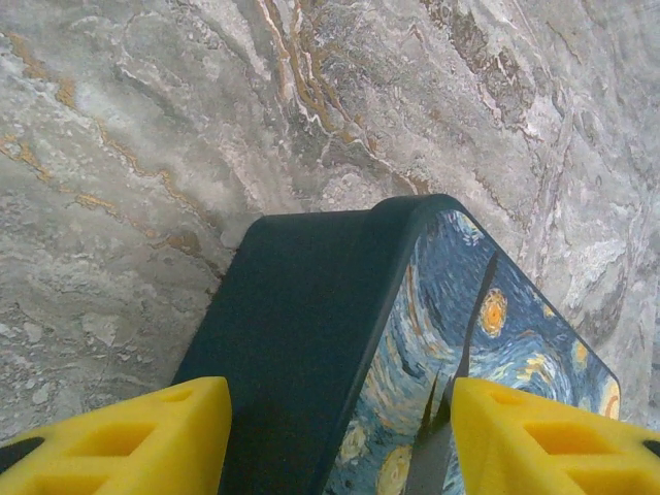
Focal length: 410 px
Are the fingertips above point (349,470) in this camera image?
yes

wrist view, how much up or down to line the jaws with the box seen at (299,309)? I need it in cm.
up 1.5

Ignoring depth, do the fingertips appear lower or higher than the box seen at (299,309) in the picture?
lower

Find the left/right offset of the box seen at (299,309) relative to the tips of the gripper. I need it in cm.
left 0.9

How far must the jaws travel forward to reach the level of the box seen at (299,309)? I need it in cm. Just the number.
1.3

